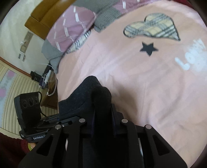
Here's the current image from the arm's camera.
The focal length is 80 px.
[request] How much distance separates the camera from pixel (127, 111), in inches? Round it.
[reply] 5in.
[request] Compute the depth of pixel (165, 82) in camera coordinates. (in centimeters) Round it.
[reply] 11cm.
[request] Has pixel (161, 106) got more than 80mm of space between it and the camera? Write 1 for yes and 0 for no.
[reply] 1
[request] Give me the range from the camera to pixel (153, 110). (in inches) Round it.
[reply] 4in.
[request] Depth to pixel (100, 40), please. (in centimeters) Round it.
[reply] 28cm.
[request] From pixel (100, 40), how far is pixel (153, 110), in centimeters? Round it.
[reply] 29cm.
